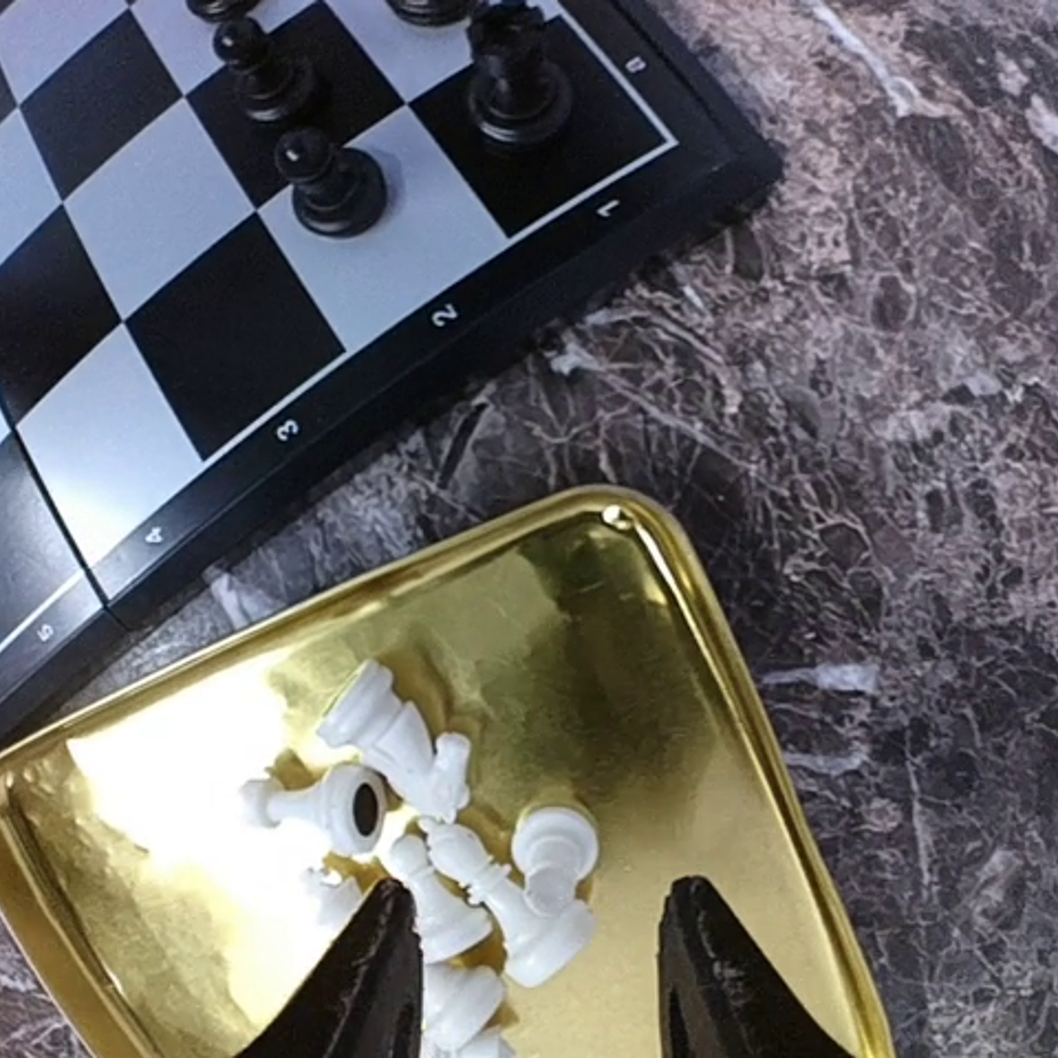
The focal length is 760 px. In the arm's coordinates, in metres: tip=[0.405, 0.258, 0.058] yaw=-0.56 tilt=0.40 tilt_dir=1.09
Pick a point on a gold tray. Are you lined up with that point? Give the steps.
Gold tray: at (560, 633)
Going straight down, the gripper lands at: (547, 809)
Error right in the picture: about 0.002 m
Error up in the picture: about 0.032 m
Picture right, in the arm's axes = (cos(yaw), sin(yaw)) = (cos(-0.56), sin(-0.56)) = (0.847, -0.531)
Picture up, in the arm's axes = (-sin(yaw), cos(yaw)) = (0.531, 0.847)
Move = error right * picture right + error up * picture up = 0.002 * (0.847, -0.531) + 0.032 * (0.531, 0.847) = (0.019, 0.026) m
Goal = tip + move = (0.405, 0.258) + (0.019, 0.026) = (0.424, 0.284) m
Length of the move = sqrt(0.019^2 + 0.026^2) = 0.032 m
Lined up (within 0.02 m)? 0.032 >= 0.02, so no
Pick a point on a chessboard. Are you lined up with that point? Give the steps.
Chessboard: at (120, 347)
Going straight down, the gripper lands at: (547, 809)
Error right in the picture: about -0.076 m
Error up in the picture: about 0.083 m
Picture right, in the arm's axes = (cos(yaw), sin(yaw)) = (cos(-0.56), sin(-0.56)) = (0.847, -0.531)
Picture up, in the arm's axes = (-sin(yaw), cos(yaw)) = (0.531, 0.847)
Move = error right * picture right + error up * picture up = -0.076 * (0.847, -0.531) + 0.083 * (0.531, 0.847) = (-0.020, 0.111) m
Goal = tip + move = (0.405, 0.258) + (-0.020, 0.111) = (0.385, 0.369) m
Length of the move = sqrt((-0.020)^2 + 0.111^2) = 0.113 m
Lined up (within 0.02 m)? 0.113 >= 0.02, so no
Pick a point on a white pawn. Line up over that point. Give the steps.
White pawn: at (452, 926)
Going straight down, the gripper lands at: (547, 809)
Error right in the picture: about -0.018 m
Error up in the picture: about -0.023 m
Picture right, in the arm's axes = (cos(yaw), sin(yaw)) = (cos(-0.56), sin(-0.56)) = (0.847, -0.531)
Picture up, in the arm's axes = (-sin(yaw), cos(yaw)) = (0.531, 0.847)
Move = error right * picture right + error up * picture up = -0.018 * (0.847, -0.531) + (-0.023) * (0.531, 0.847) = (-0.027, -0.010) m
Goal = tip + move = (0.405, 0.258) + (-0.027, -0.010) = (0.378, 0.248) m
Length of the move = sqrt((-0.027)^2 + (-0.010)^2) = 0.029 m
Lined up before the move (within 0.02 m)? 0.029 >= 0.02, so no
